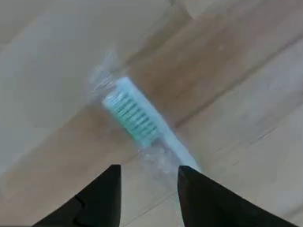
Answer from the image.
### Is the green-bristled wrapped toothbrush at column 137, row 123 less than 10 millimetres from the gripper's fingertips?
No.

